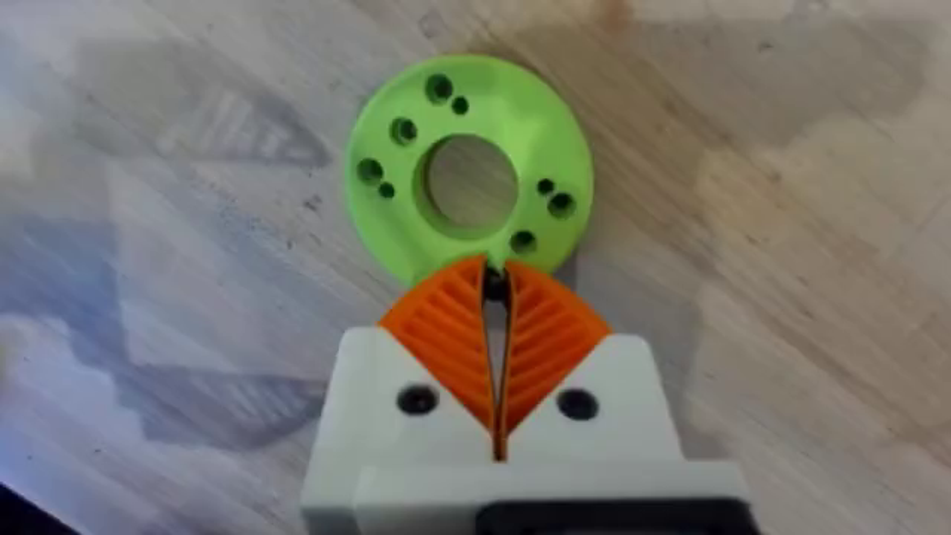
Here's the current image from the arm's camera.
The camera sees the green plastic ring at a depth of 17.1 centimetres.
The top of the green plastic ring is 4.2 centimetres above the work surface.
